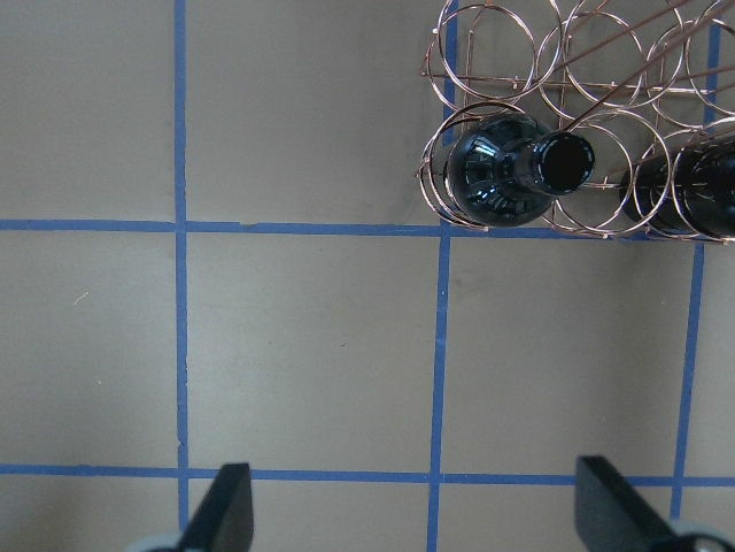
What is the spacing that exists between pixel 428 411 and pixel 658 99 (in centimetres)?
35.6

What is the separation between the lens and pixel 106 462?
515 mm

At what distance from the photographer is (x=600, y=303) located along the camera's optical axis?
499 mm

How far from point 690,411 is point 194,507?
0.492 metres

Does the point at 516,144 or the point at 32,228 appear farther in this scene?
the point at 32,228

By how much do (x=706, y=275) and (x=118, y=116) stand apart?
1.845 feet

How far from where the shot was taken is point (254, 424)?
511 mm

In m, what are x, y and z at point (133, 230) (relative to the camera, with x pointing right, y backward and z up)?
(-0.222, -0.491, 0.039)

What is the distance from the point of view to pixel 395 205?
48.9 cm

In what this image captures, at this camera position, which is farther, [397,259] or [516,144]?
[397,259]

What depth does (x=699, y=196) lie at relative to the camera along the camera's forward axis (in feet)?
1.171

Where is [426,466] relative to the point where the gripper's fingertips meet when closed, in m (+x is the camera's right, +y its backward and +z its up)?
(0.040, -0.356, -0.128)

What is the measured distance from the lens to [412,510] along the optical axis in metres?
0.521

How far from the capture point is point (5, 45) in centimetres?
47.2

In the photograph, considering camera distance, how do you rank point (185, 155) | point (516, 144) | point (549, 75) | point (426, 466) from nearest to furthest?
point (516, 144)
point (549, 75)
point (185, 155)
point (426, 466)

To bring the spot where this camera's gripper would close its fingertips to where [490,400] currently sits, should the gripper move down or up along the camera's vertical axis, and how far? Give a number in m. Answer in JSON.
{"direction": "down", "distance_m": 0.063}

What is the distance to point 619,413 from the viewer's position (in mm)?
511

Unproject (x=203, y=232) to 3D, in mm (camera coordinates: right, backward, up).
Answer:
(-158, -491, 37)

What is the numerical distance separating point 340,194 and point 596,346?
28.1 centimetres

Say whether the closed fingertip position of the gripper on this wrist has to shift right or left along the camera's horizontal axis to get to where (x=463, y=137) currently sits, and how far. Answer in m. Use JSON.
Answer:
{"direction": "right", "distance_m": 0.046}

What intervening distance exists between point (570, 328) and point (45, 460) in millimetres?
522

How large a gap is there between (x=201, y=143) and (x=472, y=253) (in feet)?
0.879

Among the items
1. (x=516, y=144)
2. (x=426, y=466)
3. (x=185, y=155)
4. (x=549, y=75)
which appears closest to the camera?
(x=516, y=144)

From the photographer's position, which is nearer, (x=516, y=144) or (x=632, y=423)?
(x=516, y=144)

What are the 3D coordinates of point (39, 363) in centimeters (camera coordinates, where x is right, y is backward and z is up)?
(-31.9, -50.4, -8.7)

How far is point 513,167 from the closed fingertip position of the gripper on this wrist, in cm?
17.8

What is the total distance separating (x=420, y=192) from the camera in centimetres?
48.8
